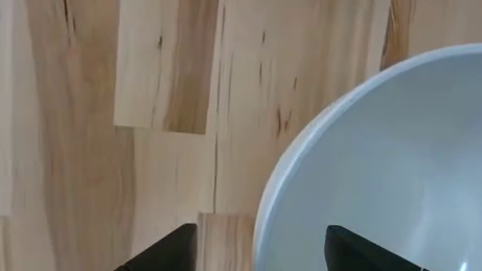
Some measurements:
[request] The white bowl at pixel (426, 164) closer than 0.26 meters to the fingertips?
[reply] Yep
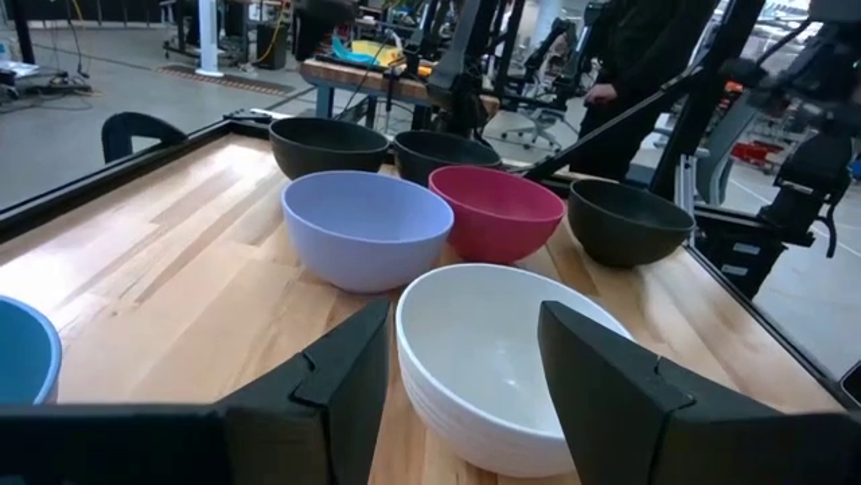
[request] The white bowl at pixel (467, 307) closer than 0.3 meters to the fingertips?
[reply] Yep
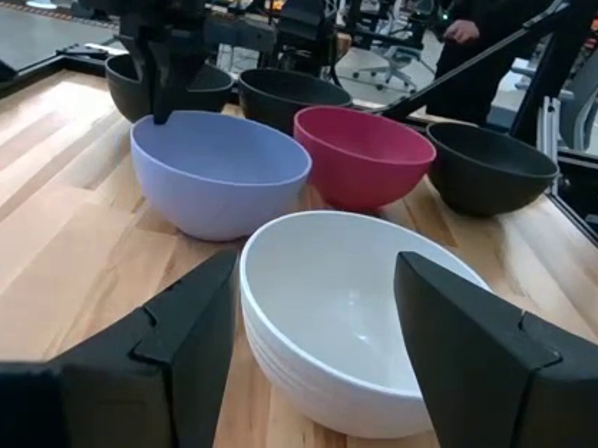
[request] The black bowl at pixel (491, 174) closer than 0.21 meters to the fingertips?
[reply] Nope
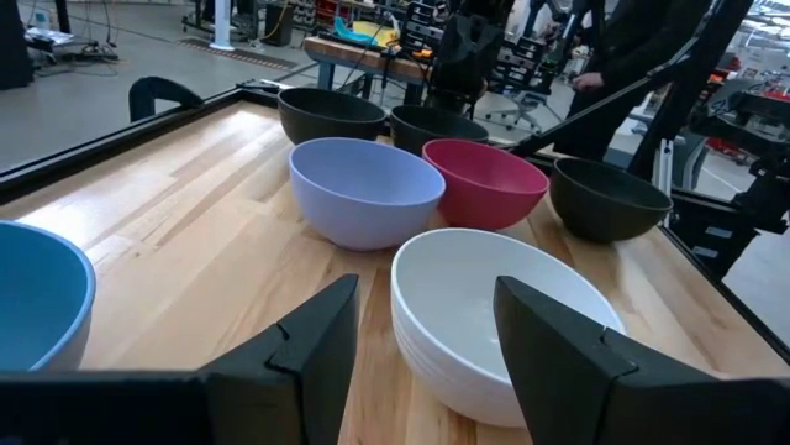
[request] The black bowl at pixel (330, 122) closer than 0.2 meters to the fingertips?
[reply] Nope
